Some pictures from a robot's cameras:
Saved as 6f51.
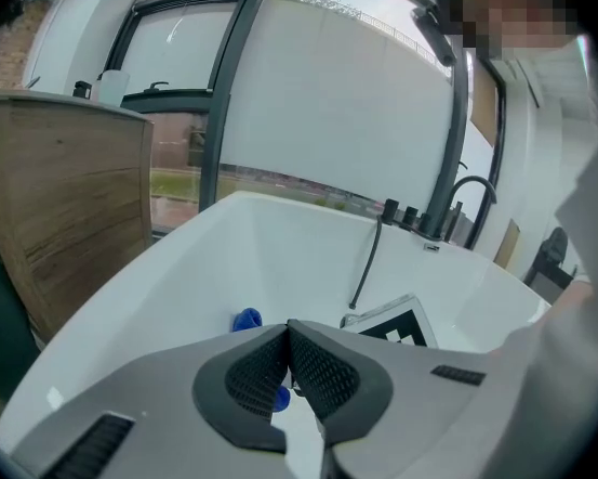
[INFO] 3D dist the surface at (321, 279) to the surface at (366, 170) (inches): 30
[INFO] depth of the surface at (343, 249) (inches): 18
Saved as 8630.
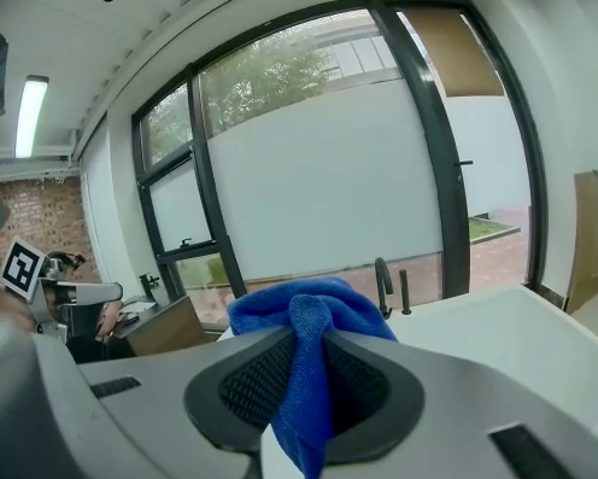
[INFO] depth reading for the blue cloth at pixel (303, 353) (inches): 4
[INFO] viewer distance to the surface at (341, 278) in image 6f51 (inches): 19
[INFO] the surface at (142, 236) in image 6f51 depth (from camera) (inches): 16
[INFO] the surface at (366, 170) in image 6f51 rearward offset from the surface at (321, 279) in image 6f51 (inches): 17
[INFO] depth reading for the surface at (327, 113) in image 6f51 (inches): 29
